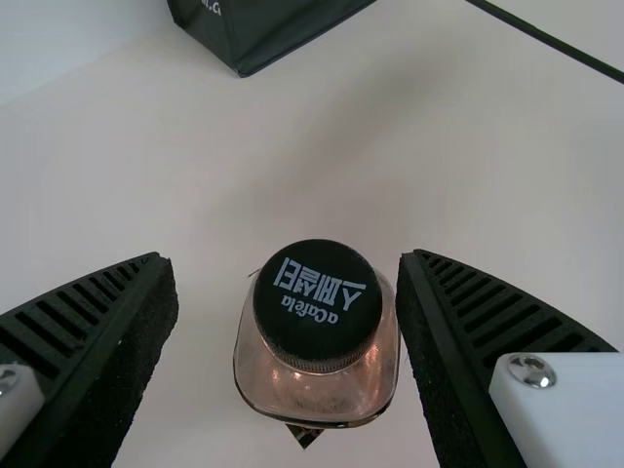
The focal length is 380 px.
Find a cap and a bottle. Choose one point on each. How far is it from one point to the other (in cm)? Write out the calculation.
Cap: at (317, 292), depth ≈ 11.4 cm
Bottle: at (317, 348), depth ≈ 10.8 cm
Offset in the image plane ≈ 1.5 cm
Depth offset = 11.4 - 10.8 = 0.6 cm
Straight-line distance = √(offset in the image plane² + depth offset²) = √(1.5² + 0.6²) = 1.6 cm
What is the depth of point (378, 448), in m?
0.239
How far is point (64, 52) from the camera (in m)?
0.390
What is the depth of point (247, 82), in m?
0.395
